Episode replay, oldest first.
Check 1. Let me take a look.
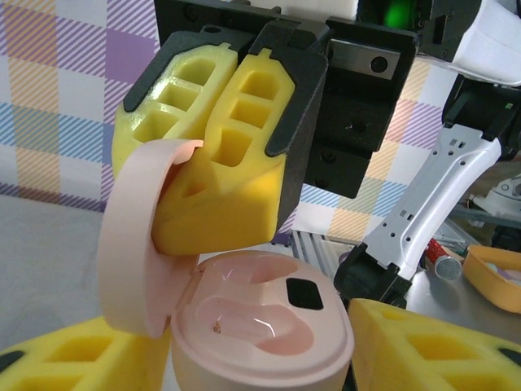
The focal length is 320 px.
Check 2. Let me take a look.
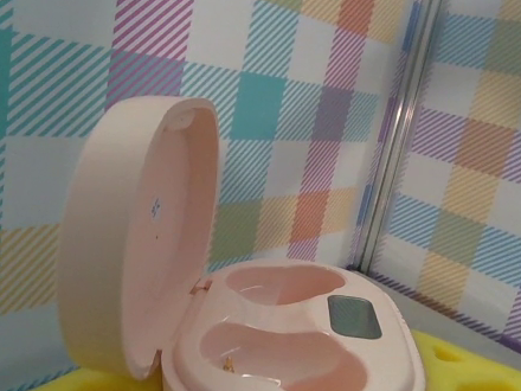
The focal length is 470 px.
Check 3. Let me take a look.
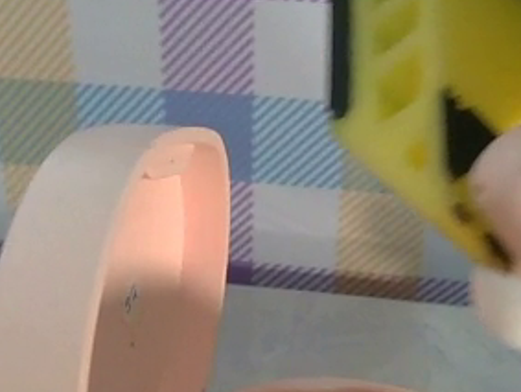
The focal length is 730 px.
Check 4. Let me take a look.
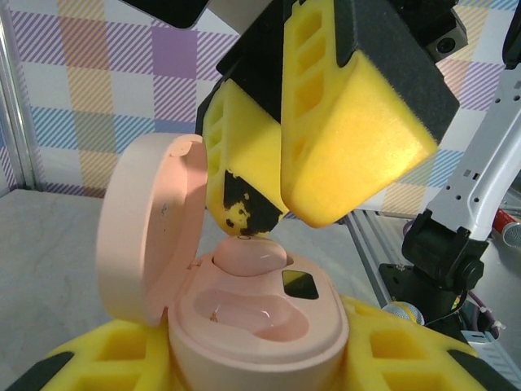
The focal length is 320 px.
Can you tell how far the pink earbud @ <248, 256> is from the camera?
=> 8.5cm
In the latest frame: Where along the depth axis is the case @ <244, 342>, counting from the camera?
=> 5.5cm
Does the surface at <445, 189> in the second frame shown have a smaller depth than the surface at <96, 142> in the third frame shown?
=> no
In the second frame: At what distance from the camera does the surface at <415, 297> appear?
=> 92.3cm
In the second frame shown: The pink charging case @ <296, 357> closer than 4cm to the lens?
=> no
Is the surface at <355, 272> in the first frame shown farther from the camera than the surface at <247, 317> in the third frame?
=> no
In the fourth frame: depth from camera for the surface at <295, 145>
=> 7.8cm
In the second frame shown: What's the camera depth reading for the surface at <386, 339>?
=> 7.3cm
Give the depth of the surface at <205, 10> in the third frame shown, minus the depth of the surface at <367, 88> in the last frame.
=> 62.1cm
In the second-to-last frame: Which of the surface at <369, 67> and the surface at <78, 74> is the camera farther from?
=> the surface at <78, 74>
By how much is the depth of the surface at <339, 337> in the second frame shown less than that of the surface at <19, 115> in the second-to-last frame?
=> 68.9cm
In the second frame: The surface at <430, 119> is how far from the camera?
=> 87.3cm
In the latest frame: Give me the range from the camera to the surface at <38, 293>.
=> 42.5cm
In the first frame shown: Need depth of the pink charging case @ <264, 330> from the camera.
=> 6.9cm
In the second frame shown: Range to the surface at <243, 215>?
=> 67.3cm
